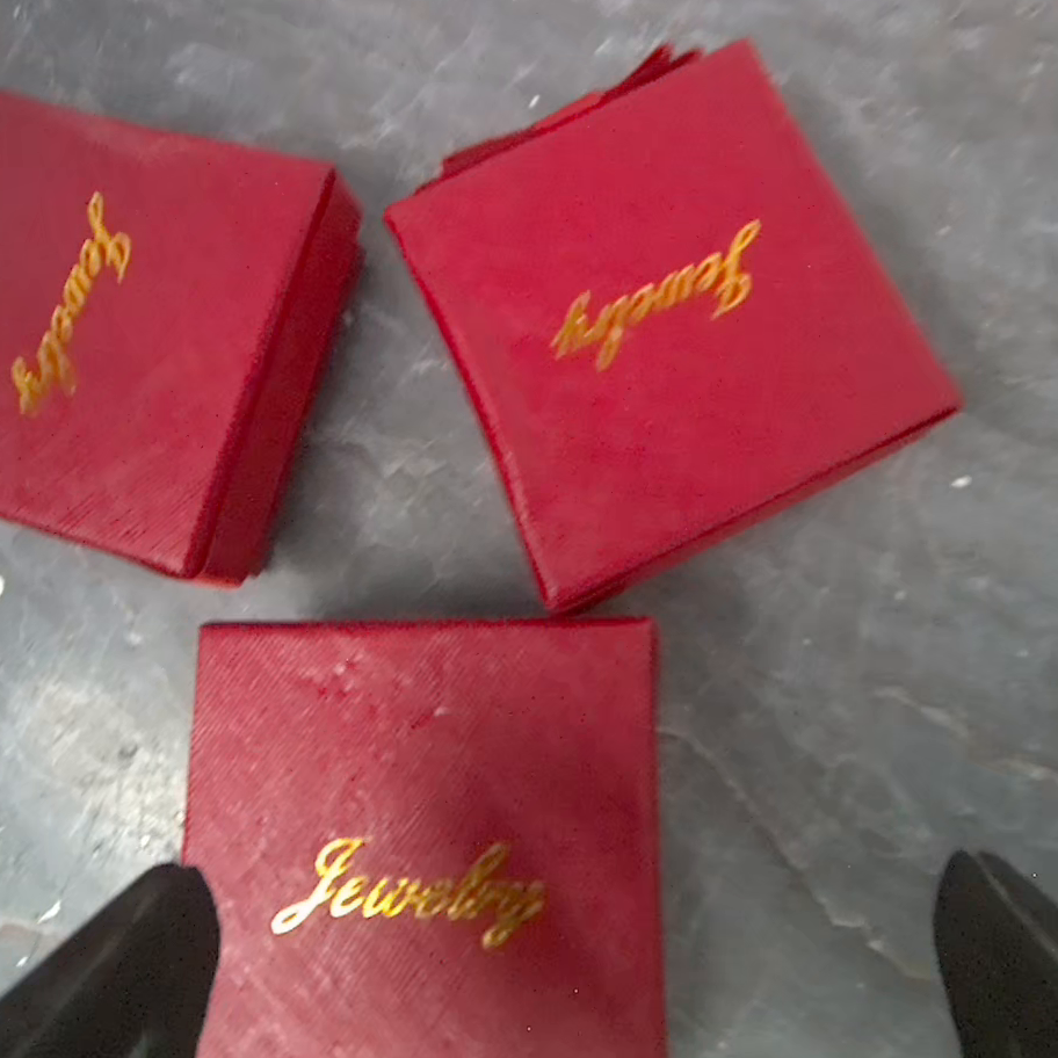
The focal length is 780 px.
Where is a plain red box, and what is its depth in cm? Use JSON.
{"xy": [653, 443], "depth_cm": 14.4}
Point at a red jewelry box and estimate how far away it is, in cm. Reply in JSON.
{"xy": [74, 381], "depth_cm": 15.6}
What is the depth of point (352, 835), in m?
0.14
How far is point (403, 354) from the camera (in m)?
0.19
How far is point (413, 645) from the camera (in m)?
0.14
